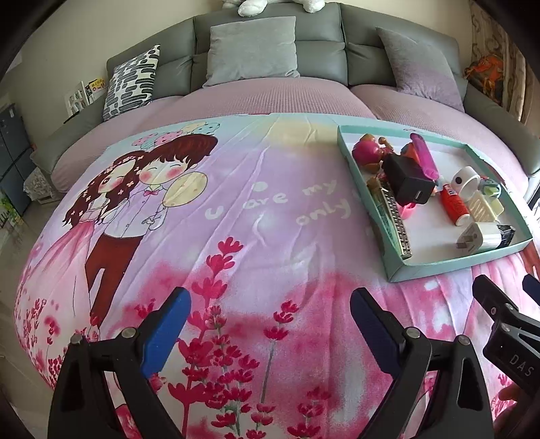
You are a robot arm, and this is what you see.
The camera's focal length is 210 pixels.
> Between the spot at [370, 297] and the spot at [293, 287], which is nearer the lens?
the spot at [370, 297]
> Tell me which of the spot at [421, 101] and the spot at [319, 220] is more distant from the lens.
the spot at [421, 101]
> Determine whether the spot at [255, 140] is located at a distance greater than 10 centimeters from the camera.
yep
